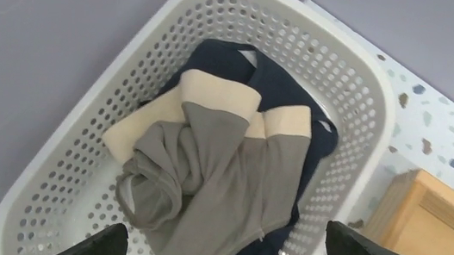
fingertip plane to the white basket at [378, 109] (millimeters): 172
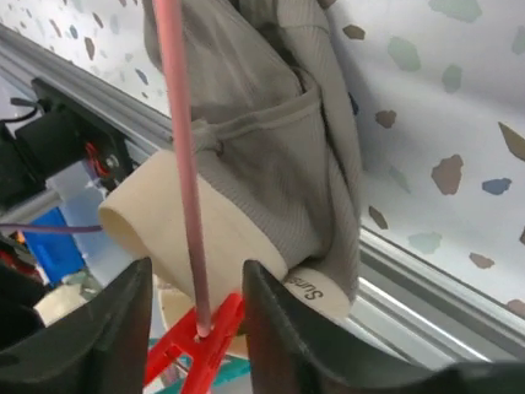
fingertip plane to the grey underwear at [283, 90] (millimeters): 93
